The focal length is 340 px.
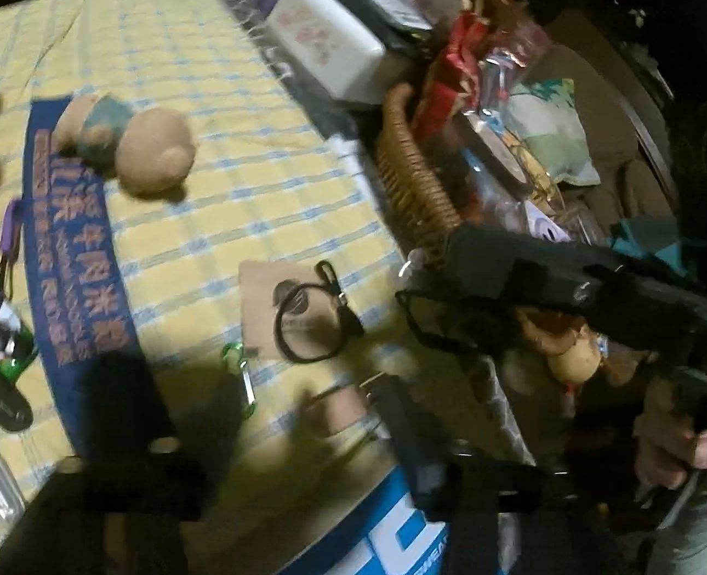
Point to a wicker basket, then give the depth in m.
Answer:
(416, 181), 0.235 m

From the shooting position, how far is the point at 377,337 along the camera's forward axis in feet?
0.787

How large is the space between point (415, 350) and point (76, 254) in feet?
0.783

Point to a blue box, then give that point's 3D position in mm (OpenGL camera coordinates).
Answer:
(375,560), at (14, -124, -117)

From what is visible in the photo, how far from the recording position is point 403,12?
0.256 meters

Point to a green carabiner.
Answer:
[243,372]

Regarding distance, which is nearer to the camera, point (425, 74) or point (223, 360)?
point (223, 360)

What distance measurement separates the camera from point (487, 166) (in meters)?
0.237

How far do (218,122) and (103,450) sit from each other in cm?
24.6

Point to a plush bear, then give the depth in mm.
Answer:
(139, 146), 147 mm

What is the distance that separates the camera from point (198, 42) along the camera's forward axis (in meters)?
0.260

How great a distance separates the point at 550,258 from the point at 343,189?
0.213 m

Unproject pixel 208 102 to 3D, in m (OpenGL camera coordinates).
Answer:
(-0.118, 0.159, -0.237)

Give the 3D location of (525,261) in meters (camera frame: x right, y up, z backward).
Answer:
(0.049, 0.007, -0.087)

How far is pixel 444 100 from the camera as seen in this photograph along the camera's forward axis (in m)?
0.291

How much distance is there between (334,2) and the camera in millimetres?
264

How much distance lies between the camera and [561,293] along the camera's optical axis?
0.267 ft

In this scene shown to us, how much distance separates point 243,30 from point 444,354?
42.4 centimetres

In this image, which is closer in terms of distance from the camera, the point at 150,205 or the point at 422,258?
the point at 150,205

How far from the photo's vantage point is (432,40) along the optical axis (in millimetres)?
272

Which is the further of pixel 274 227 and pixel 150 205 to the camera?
pixel 274 227
